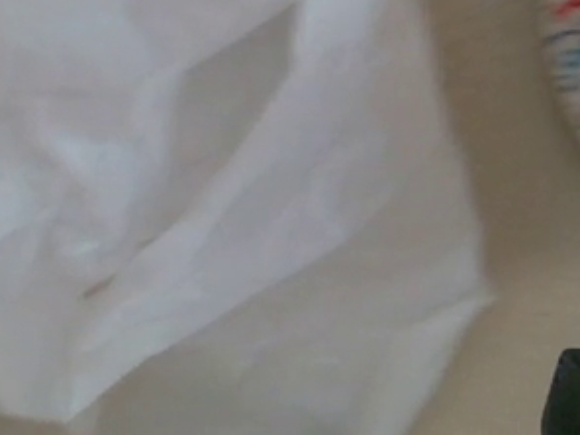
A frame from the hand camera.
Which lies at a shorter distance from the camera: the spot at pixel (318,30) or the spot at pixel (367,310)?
the spot at pixel (318,30)
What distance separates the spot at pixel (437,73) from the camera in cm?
32.3cm
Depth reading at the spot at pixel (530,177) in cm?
29.4cm
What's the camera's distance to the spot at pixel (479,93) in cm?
31.3cm
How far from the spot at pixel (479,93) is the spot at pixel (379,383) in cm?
11.8cm
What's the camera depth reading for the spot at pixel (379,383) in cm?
29.1cm
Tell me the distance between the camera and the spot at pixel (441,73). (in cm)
32.3cm
